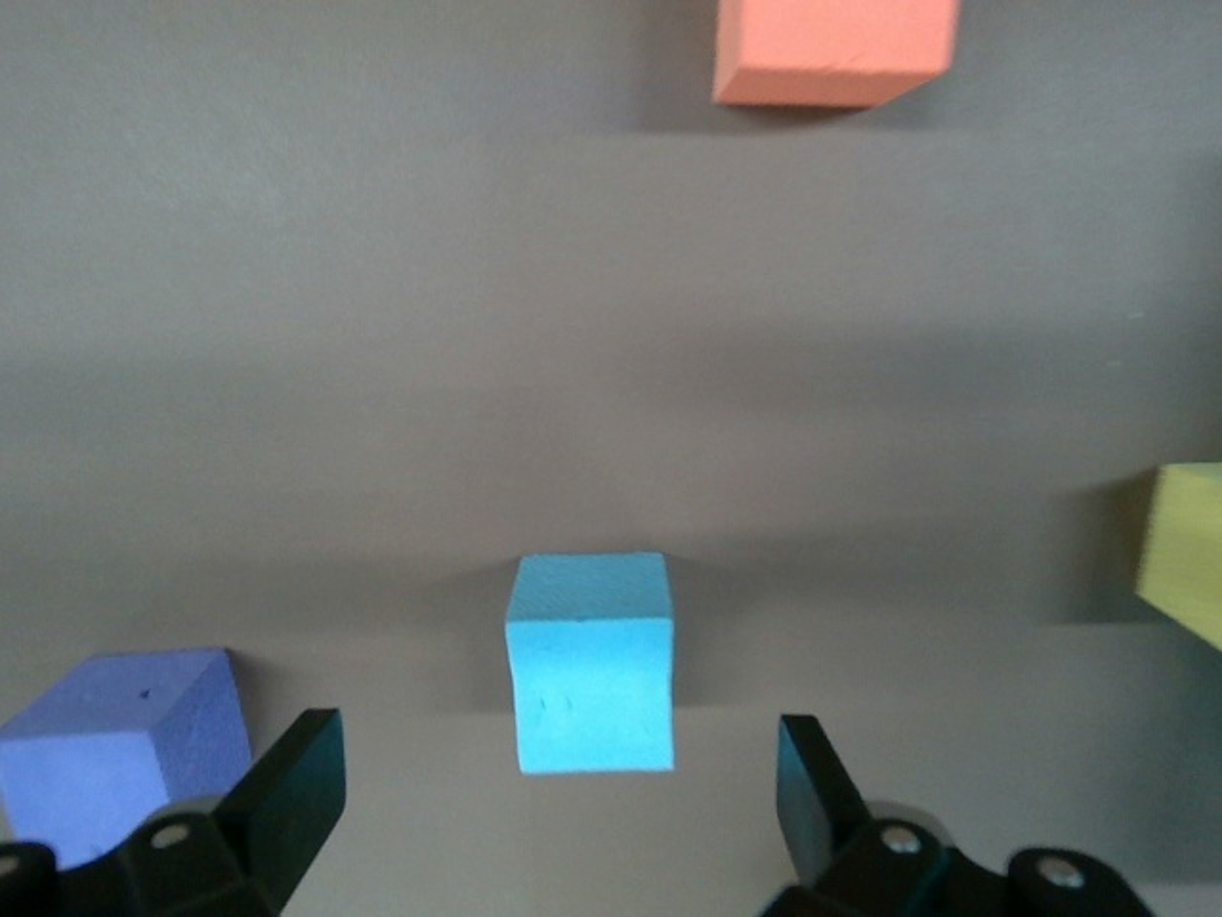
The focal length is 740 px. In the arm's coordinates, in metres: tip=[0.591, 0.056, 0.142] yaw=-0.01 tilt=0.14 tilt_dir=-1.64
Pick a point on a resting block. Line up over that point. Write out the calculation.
Resting block: at (592, 616)
Where the gripper would land: (588, 515)
Offset right in the picture: about 0.002 m
Offset up in the picture: about -0.019 m
Picture right, in the arm's axes = (cos(yaw), sin(yaw)) = (cos(-0.01), sin(-0.01)) = (1.000, -0.010)
Picture up, in the arm's axes = (-sin(yaw), cos(yaw)) = (0.010, 1.000)
Move = offset right * picture right + offset up * picture up = 0.002 * (1.000, -0.010) + (-0.019) * (0.010, 1.000) = (0.002, -0.019) m
New position = tip + move = (0.591, 0.056) + (0.002, -0.019) = (0.593, 0.037) m
Distance to move = sqrt(0.002^2 + (-0.019)^2) = 0.019 m
Lined up before moving (within 0.02 m)? 0.019 < 0.02, so yes
